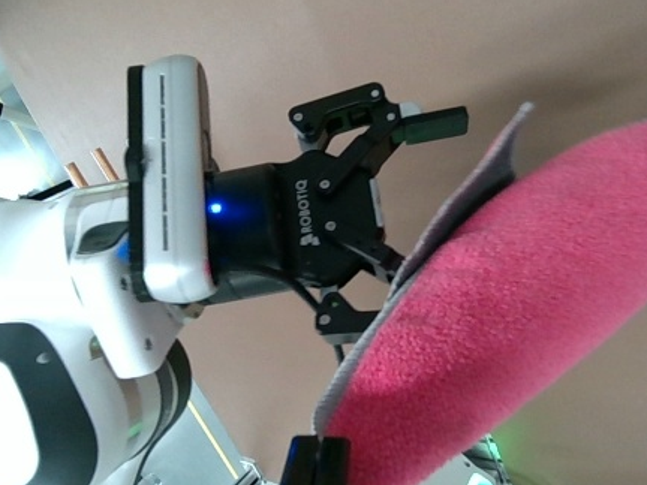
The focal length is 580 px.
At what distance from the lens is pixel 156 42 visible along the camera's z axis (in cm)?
85.4

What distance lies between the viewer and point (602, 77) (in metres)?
0.482

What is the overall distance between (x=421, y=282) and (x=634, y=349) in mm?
501

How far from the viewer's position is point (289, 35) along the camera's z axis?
0.686 m

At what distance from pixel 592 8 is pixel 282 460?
3.719 ft

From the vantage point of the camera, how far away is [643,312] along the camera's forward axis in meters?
0.561

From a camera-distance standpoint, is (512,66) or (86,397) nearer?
(86,397)

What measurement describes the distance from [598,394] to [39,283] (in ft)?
1.964

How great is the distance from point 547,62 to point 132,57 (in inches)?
25.37

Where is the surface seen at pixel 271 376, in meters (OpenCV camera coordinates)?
(-0.100, 0.263, 1.136)

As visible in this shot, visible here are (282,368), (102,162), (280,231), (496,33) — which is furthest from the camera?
(282,368)

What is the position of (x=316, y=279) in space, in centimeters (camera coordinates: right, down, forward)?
(-0.3, 1.9, 29.8)

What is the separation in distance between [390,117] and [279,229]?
9.3 cm

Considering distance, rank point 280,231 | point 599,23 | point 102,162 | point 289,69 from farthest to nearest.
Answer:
point 102,162
point 289,69
point 599,23
point 280,231

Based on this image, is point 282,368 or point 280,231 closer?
point 280,231

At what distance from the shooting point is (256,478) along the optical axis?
1460 mm

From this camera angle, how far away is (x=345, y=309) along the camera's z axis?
0.293 m

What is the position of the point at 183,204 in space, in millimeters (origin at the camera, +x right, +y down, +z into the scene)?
(-67, -18, 284)

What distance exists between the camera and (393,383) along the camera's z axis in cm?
17.4

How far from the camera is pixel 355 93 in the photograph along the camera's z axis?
335mm

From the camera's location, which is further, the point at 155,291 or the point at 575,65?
the point at 575,65

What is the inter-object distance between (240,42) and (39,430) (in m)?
0.567

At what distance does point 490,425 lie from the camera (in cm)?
17.9
